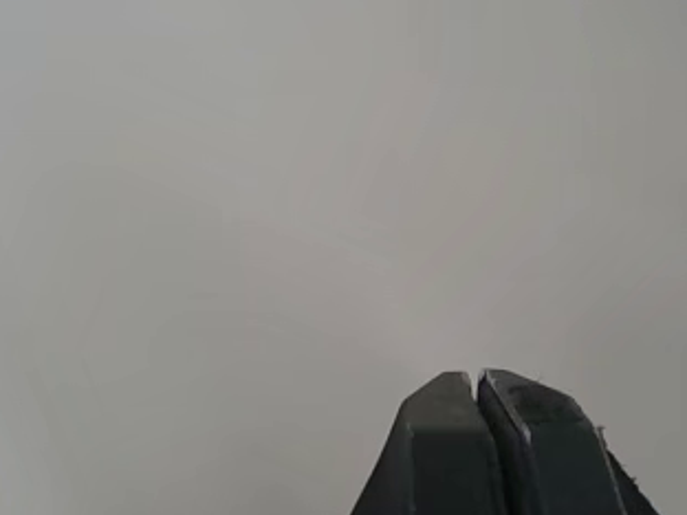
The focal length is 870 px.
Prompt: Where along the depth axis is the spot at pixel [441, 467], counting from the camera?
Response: around 7.0 centimetres

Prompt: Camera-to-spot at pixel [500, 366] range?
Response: around 12.5 centimetres

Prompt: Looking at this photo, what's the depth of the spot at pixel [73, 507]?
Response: around 13.6 centimetres

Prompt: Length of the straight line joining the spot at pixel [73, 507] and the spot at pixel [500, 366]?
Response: around 6.9 centimetres

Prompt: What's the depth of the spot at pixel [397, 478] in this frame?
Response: around 7.0 centimetres

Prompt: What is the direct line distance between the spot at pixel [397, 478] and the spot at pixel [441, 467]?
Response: around 0.4 centimetres

